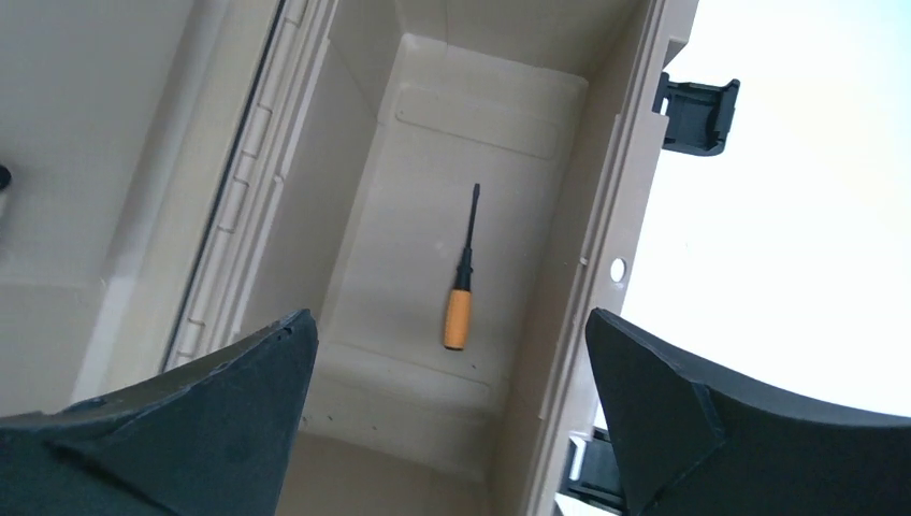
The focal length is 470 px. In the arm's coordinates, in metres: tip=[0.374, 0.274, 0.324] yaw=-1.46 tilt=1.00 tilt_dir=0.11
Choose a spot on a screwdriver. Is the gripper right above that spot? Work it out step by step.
Screwdriver: at (460, 296)
Spot straight below the gripper: (456, 317)
Offset right in the image ≈ 0.003 m
Offset up in the image ≈ 0.020 m
Image right, in the arm's axes = (cos(yaw), sin(yaw)) = (cos(-1.46), sin(-1.46)) = (0.111, -0.994)
Image up, in the arm's axes = (-sin(yaw), cos(yaw)) = (0.994, 0.111)
Move = offset right * image right + offset up * image up = 0.003 * (0.111, -0.994) + 0.020 * (0.994, 0.111) = (0.020, -0.001) m
New position = tip + move = (0.374, 0.274) + (0.020, -0.001) = (0.394, 0.273) m
Length of the move = sqrt(0.020^2 + (-0.001)^2) = 0.02002 m
Lined up (within 0.02 m)? 0.02002 >= 0.02, so no
